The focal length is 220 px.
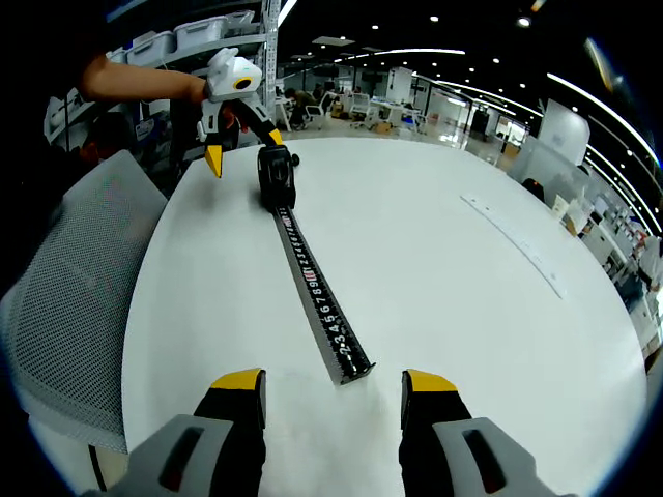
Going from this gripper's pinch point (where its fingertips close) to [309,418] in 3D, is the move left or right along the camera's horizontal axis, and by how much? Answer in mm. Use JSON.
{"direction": "left", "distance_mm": 21}

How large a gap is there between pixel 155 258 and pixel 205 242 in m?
0.079

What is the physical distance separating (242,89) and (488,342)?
0.449 meters

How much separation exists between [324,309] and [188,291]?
144 mm

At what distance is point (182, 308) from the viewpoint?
6.95 inches

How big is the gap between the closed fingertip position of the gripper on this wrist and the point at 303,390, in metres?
0.043

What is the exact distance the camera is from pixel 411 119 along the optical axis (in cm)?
382.9

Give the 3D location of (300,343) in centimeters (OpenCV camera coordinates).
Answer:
(-2.6, 6.3, 16.7)

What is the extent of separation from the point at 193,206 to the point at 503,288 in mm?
486

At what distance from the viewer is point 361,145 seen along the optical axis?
57.8 cm

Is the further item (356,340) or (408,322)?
(408,322)

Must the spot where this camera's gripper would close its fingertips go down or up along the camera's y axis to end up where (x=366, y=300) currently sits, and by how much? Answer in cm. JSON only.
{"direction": "up", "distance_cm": 2.8}

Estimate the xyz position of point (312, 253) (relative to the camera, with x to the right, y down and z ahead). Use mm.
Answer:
(-23, -12, 231)

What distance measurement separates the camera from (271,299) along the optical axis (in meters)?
0.195

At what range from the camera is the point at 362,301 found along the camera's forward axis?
19.9 cm

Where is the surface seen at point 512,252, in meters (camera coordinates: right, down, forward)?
(0.299, -0.021, 0.279)

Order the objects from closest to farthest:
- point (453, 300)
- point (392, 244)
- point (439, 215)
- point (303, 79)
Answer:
point (453, 300) < point (392, 244) < point (439, 215) < point (303, 79)

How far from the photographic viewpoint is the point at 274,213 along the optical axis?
0.287 metres

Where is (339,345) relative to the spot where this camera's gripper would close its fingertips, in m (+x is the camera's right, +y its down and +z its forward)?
(0.000, -0.002, 0.030)

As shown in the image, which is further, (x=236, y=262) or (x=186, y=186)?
(x=186, y=186)

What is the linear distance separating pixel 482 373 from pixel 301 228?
0.258m

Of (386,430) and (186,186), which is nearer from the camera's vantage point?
(386,430)

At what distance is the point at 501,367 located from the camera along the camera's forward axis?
0.150 metres

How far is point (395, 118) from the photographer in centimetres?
375.6

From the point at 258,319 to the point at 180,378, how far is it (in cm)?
9.0

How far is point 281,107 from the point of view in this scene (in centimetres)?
279.7

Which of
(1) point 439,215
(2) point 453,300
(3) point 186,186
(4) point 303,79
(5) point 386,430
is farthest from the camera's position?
(4) point 303,79
